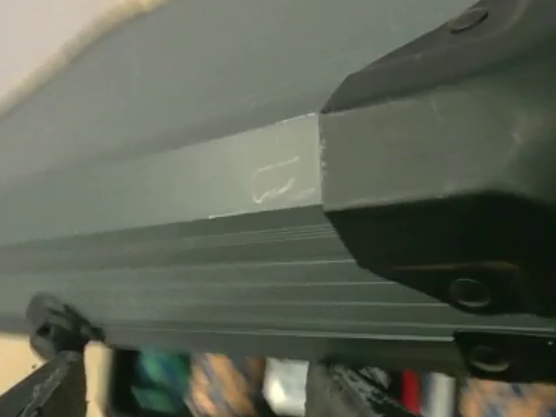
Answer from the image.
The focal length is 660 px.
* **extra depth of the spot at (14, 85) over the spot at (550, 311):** 59.5 cm.
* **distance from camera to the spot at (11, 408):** 9.7 cm.
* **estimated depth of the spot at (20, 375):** 54.5 cm.
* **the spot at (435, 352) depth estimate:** 12.6 cm.
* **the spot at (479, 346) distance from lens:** 11.9 cm.
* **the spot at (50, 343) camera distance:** 18.0 cm.
